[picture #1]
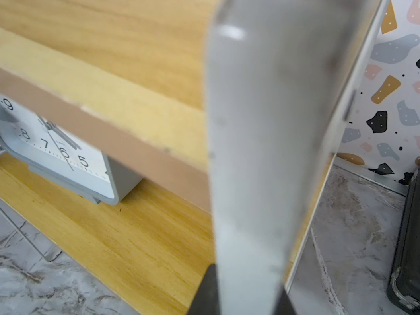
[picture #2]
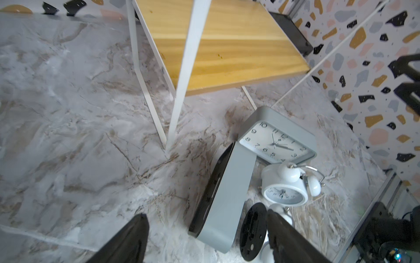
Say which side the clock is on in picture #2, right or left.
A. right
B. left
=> A. right
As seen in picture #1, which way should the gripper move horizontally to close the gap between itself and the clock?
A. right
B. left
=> B. left
